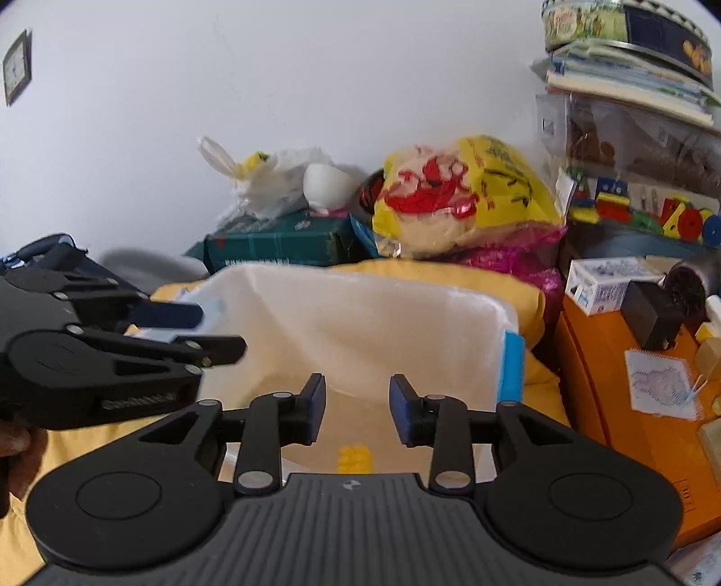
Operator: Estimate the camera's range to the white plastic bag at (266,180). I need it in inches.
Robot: 20.6 in
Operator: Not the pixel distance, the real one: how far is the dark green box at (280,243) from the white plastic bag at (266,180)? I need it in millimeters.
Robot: 117 mm
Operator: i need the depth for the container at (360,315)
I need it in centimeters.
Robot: 27.9 cm
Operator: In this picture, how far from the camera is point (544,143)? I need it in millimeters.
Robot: 409 mm
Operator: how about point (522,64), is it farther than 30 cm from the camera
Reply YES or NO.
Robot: YES
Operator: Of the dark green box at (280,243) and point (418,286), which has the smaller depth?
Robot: point (418,286)
